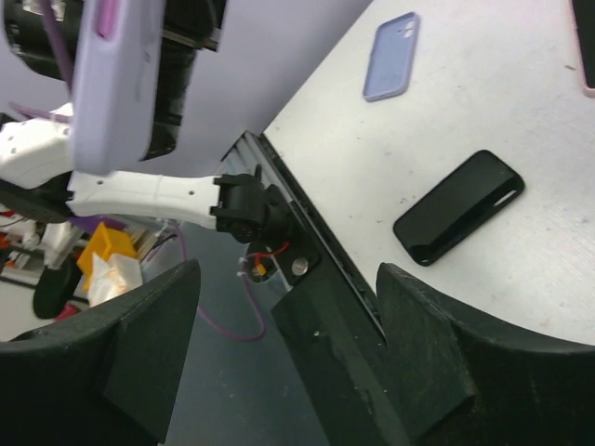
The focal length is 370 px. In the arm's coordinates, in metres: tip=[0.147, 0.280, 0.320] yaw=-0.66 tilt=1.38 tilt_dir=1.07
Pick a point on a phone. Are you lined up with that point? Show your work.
Phone: at (482, 185)
Where the gripper would land, going straight down: (496, 346)
Gap right in the picture ≈ 0.026 m (measured in the arm's xy plane; from this camera angle, the point appears left of the landing spot)
Gap up in the picture ≈ 0.174 m
Picture right, in the arm's axes = (cos(yaw), sin(yaw)) = (cos(-0.66), sin(-0.66)) = (0.790, -0.613)
Picture up, in the arm's axes = (-sin(yaw), cos(yaw)) = (0.613, 0.790)
Move = gap right · picture right + gap up · picture up = 0.026 · (0.790, -0.613) + 0.174 · (0.613, 0.790) = (0.127, 0.122) m
Target = tip + move = (0.147, 0.280) + (0.127, 0.122) = (0.274, 0.402) m
Distance to move = √(0.127² + 0.122²) = 0.176 m
Lined up (within 0.02 m)? 0.176 ≥ 0.02, so no
